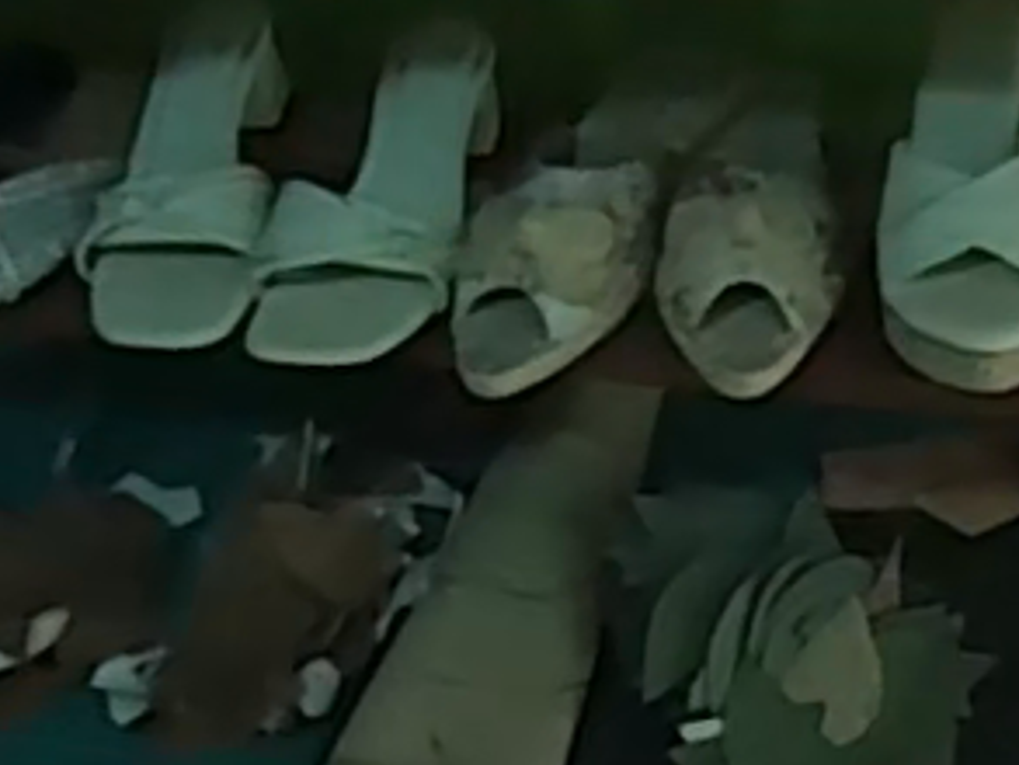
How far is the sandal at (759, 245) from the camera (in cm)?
96.1
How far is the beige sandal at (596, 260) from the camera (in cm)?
96.7
